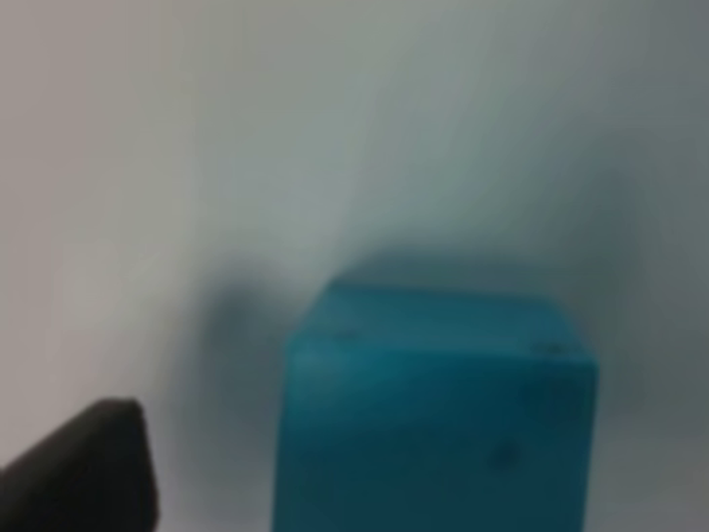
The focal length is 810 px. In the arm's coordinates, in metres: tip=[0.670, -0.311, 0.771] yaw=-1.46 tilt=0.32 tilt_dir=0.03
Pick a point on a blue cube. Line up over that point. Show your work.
Blue cube: at (437, 426)
Where the gripper would land: (459, 435)
Gap right in the image ≈ -0.003 m
Gap up in the image ≈ 0.005 m
Image right, in the arm's axes = (cos(yaw), sin(yaw)) = (cos(-1.46), sin(-1.46)) = (0.111, -0.994)
Image up, in the arm's axes = (-sin(yaw), cos(yaw)) = (0.994, 0.111)
Move = gap right × image right + gap up × image up = -0.003 × (0.111, -0.994) + 0.005 × (0.994, 0.111) = (0.005, 0.004) m
Target = tip + move = (0.670, -0.311) + (0.005, 0.004) = (0.675, -0.307) m
Length of the move = √(0.005² + 0.004²) = 0.006 m
Lined up before the move (within 0.02 m)? 0.006 < 0.02, so yes
